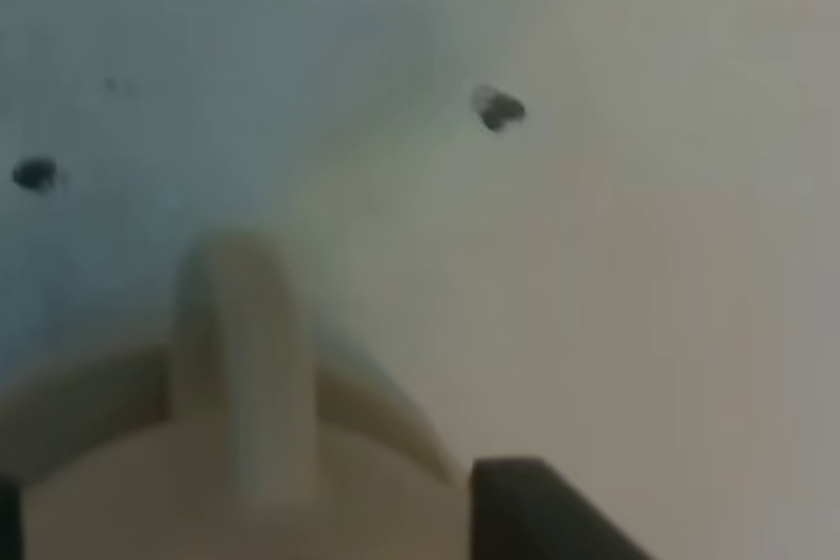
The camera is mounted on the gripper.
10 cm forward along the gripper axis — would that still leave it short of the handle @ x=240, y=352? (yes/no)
no
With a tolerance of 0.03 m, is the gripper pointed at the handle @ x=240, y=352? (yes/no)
yes
